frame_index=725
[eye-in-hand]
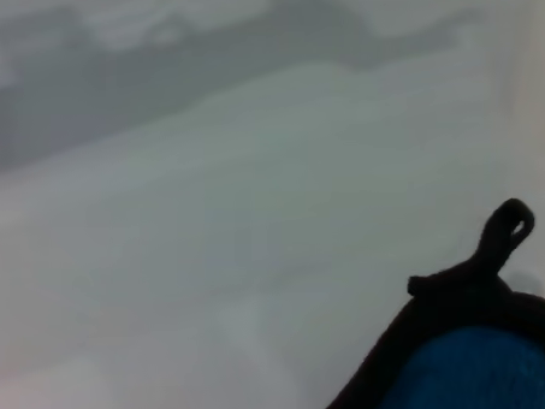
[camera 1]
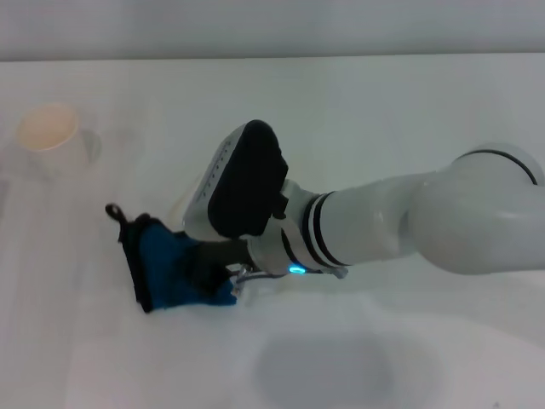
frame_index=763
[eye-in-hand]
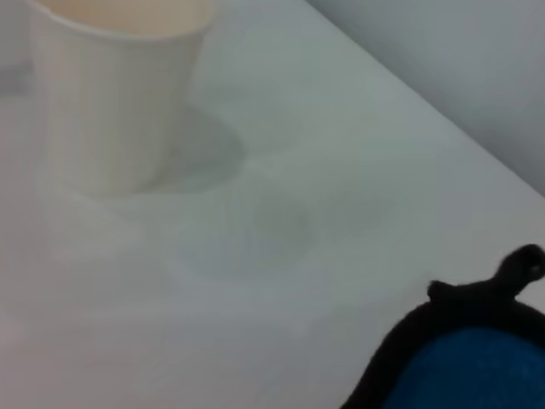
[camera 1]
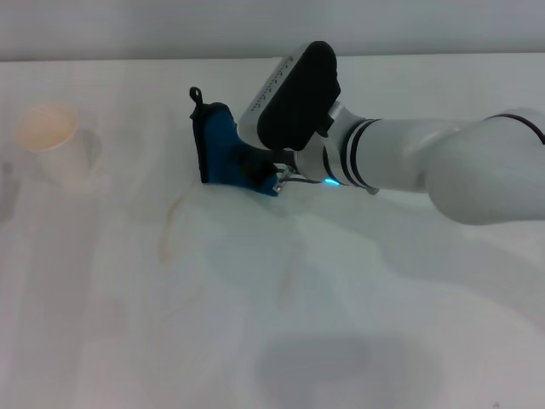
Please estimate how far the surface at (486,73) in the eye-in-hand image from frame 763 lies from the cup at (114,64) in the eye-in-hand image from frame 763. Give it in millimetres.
~248 mm

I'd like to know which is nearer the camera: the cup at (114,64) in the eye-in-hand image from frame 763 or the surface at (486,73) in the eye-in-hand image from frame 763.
the cup at (114,64) in the eye-in-hand image from frame 763

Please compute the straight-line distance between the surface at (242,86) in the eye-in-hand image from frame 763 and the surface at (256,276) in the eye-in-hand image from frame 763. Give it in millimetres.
~142 mm

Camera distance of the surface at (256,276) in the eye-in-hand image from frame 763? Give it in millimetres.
~307 mm

